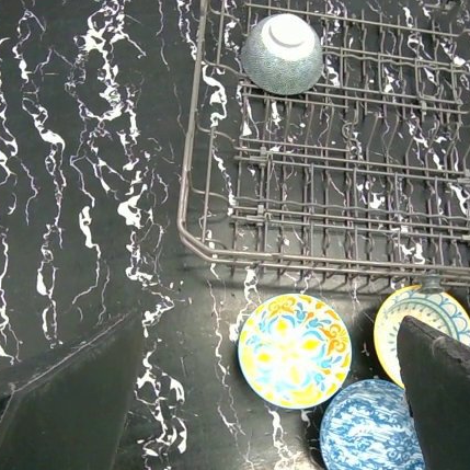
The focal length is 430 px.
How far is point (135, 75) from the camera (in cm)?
57.2
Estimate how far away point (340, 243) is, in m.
0.551
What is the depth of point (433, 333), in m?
0.121
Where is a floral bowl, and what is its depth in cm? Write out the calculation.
Location: (295, 348)
Opposite edges: (254, 311), (335, 391)
Apparent size = sqrt((335 - 254)^2 + (391 - 311)^2) = 114 px
Real size: about 12.0 cm
Distance from the camera = focal length * real size / apparent size = 430 * 12.0 / 114 = 45.3 cm
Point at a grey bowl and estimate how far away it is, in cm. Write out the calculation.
Location: (283, 55)
Opposite edges: (241, 60), (322, 50)
Apparent size = sqrt((322 - 241)^2 + (60 - 50)^2) = 82 px
Real size: about 11.0 cm
Distance from the camera = focal length * real size / apparent size = 430 * 11.0 / 82 = 57.7 cm
